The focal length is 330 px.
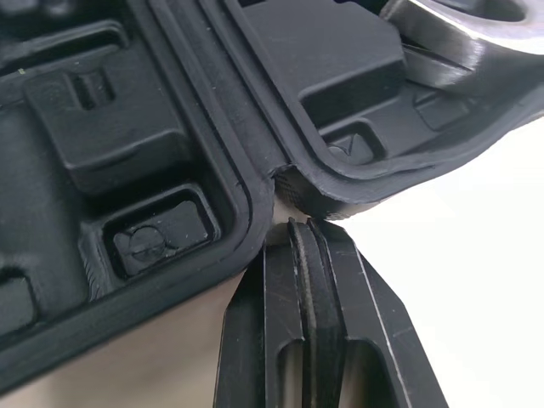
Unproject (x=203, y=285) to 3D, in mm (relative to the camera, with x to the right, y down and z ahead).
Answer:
(-14, 16, 68)

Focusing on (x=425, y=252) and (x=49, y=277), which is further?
(x=425, y=252)

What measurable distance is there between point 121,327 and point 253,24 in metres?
0.081

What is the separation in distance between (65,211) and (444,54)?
11.5 centimetres

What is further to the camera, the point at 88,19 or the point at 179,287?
the point at 88,19

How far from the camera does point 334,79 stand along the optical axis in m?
0.088

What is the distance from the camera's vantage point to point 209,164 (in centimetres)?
7.7

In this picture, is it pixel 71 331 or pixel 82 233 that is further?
pixel 82 233

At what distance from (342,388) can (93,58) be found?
10.2cm

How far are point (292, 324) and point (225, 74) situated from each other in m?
0.060

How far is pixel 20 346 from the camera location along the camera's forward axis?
0.062m

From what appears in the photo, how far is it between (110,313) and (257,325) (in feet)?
0.091

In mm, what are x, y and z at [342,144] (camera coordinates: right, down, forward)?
(21, -18, 101)

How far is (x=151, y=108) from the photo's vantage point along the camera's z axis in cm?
8.2

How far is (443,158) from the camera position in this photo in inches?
3.46

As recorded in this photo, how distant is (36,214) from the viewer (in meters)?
0.080

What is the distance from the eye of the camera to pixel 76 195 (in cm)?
8.2

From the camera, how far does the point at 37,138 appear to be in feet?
0.276

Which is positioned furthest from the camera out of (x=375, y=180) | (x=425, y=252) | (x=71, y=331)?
(x=425, y=252)

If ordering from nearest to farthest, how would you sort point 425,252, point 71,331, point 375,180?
point 71,331 < point 375,180 < point 425,252

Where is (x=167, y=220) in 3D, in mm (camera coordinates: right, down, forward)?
(-28, 4, 87)

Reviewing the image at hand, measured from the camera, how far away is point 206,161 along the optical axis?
0.077m

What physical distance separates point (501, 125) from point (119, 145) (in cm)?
10.5
